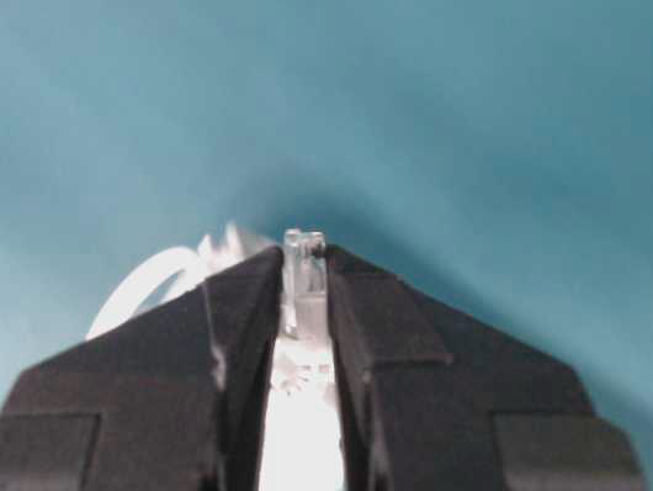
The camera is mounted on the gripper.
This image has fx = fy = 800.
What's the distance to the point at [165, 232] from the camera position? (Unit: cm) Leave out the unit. 22.6
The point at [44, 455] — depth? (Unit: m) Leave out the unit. 0.069
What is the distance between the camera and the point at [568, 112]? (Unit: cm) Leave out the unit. 21.4
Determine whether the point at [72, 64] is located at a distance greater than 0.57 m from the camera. No.
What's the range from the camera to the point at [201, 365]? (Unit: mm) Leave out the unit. 85
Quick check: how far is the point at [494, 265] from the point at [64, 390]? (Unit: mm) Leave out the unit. 153
